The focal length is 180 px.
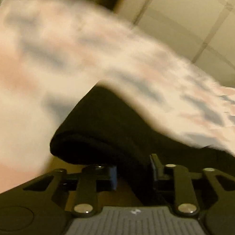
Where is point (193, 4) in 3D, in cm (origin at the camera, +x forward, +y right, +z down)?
(161.9, 85.1, -132.4)

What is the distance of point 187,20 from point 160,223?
219.6cm

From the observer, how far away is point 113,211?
61 millimetres

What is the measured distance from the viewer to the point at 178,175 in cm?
8.8

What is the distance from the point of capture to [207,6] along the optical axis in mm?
1577

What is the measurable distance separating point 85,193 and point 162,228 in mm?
38

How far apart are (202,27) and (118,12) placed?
1010mm

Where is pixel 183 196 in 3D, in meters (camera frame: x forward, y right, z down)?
(0.066, 0.027, 0.034)

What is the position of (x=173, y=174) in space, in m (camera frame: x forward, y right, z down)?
(0.089, 0.030, 0.031)

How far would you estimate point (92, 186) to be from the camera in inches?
3.17

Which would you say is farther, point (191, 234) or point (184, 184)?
point (184, 184)

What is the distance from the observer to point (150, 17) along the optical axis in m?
1.830

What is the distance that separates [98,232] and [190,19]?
2209mm

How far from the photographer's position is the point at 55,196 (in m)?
0.073

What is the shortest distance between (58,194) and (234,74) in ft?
7.536

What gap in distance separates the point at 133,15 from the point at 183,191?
2178mm

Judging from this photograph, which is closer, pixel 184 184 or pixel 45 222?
pixel 45 222

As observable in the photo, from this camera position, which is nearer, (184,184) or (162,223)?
(162,223)

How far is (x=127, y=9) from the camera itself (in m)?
1.822

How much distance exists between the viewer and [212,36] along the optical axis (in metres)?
1.719

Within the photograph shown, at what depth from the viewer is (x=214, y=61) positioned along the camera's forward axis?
71.77 inches
